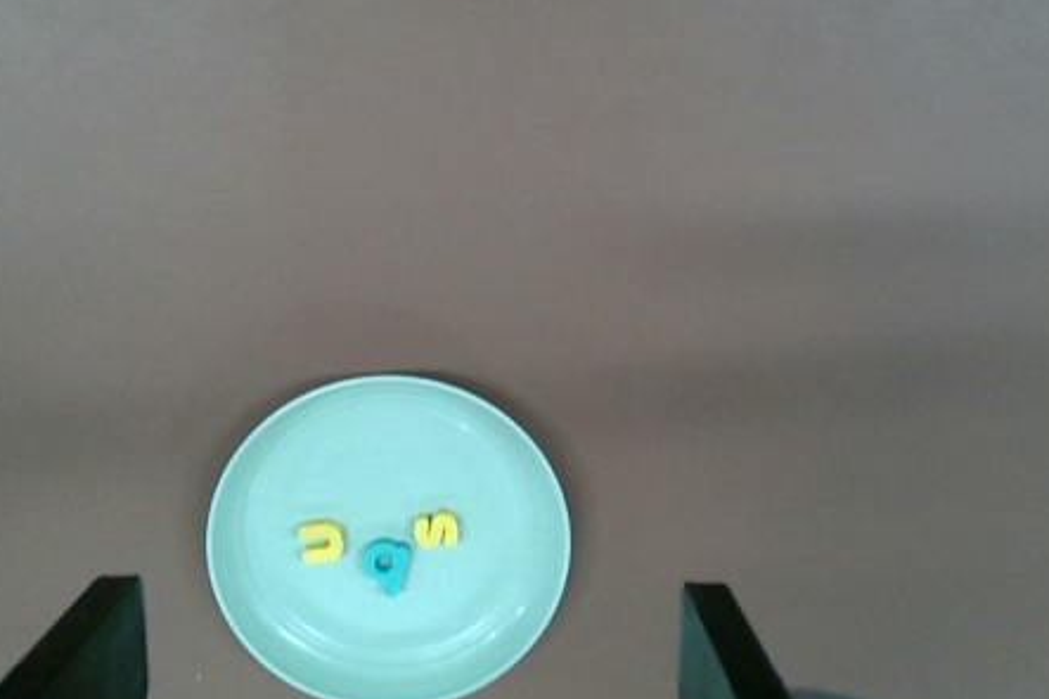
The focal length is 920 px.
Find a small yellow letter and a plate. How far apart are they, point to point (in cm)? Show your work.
Small yellow letter: at (436, 527), depth ~ 51.1 cm
Plate: at (389, 524), depth ~ 51.7 cm
Gap across the image ~ 2.7 cm
Depth gap = 51.7 - 51.1 = 0.6 cm
Total distance = sqrt(gap across the image**2 + depth gap**2) = sqrt(2.7**2 + 0.6**2) = 2.8 cm
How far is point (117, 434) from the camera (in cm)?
50.8
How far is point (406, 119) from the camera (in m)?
0.478
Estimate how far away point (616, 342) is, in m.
0.505
